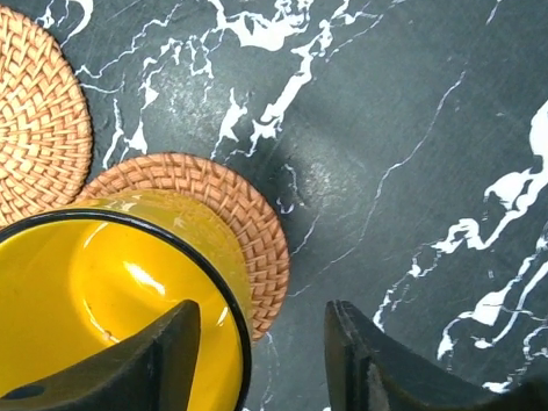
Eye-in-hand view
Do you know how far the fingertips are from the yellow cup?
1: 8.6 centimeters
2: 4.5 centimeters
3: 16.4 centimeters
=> 1: 8.6 centimeters
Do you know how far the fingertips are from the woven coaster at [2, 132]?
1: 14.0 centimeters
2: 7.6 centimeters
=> 1: 14.0 centimeters
